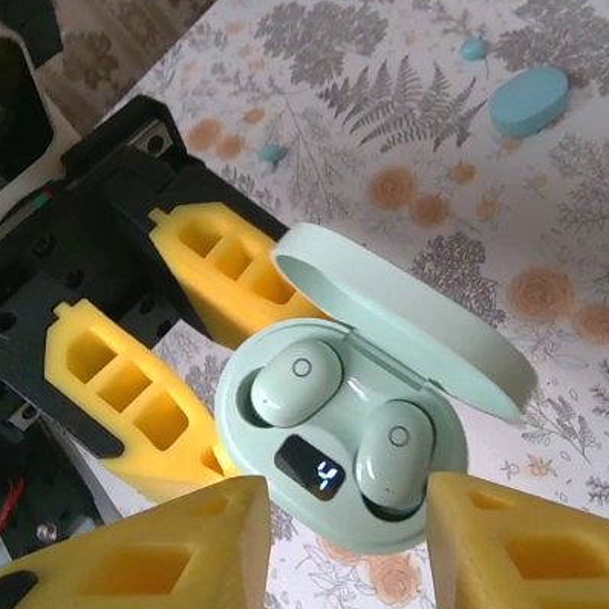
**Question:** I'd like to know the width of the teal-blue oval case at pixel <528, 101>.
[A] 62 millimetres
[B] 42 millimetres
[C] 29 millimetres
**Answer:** [A] 62 millimetres

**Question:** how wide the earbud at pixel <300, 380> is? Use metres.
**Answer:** 0.015 metres.

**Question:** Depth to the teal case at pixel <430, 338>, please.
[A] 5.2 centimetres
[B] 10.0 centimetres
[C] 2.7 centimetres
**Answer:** [B] 10.0 centimetres

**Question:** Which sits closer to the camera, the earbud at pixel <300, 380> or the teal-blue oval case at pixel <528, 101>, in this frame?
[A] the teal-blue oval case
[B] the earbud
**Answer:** [B] the earbud

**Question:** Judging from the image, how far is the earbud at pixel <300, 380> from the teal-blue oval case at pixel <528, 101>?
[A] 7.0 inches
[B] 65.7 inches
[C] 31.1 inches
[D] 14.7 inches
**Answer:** [D] 14.7 inches

